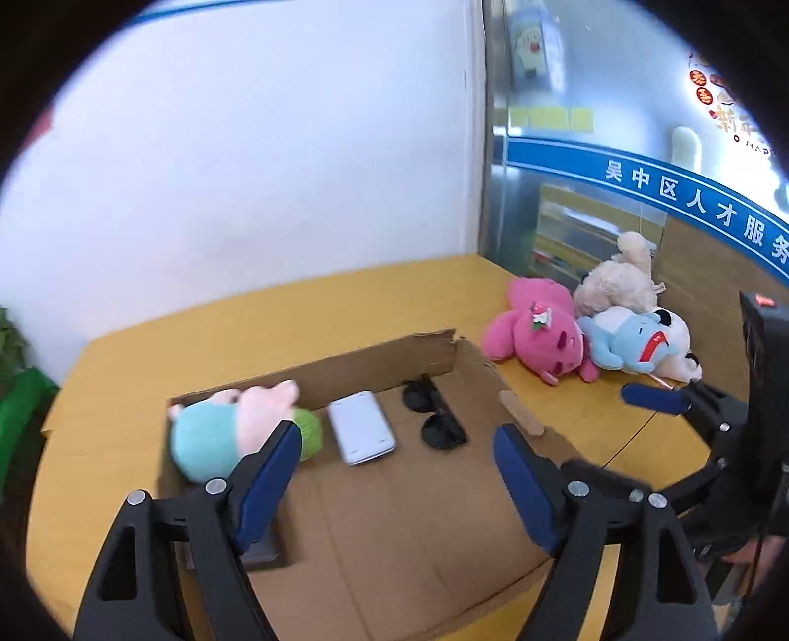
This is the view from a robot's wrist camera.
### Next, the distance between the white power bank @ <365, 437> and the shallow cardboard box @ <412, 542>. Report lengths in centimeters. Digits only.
14.2

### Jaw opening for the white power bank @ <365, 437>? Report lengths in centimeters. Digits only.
6.6

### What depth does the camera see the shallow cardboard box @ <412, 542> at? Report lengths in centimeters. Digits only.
26.9

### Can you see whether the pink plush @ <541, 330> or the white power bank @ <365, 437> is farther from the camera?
pink plush

